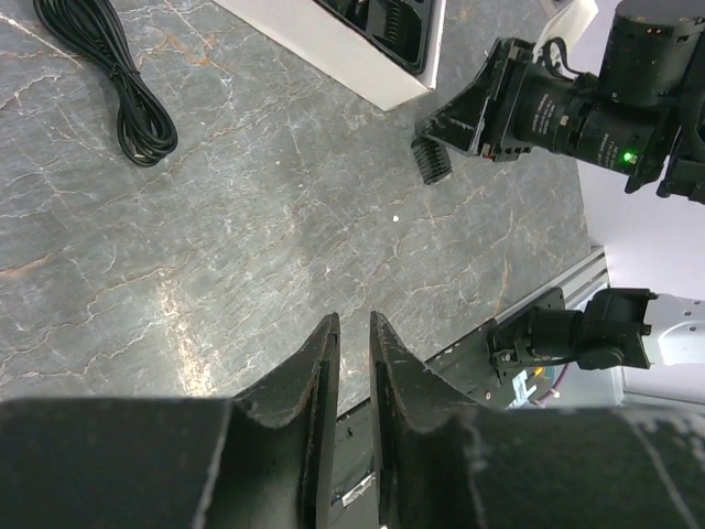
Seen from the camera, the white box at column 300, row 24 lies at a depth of 321 mm.
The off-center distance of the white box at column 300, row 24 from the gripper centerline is 42 mm left.
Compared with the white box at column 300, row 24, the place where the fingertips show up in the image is lower.
